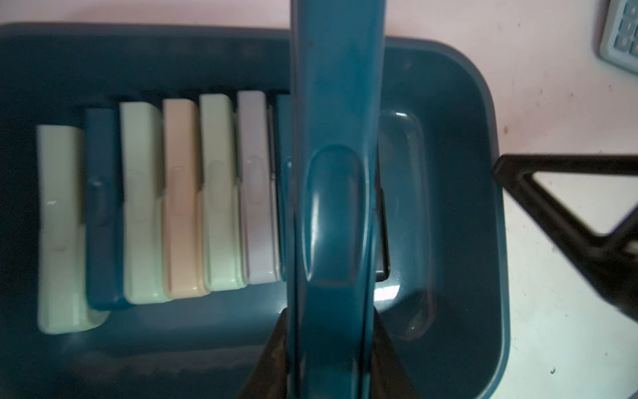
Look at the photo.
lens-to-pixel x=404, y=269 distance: 0.22 m
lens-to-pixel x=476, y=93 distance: 0.17 m
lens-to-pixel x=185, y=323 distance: 0.19 m
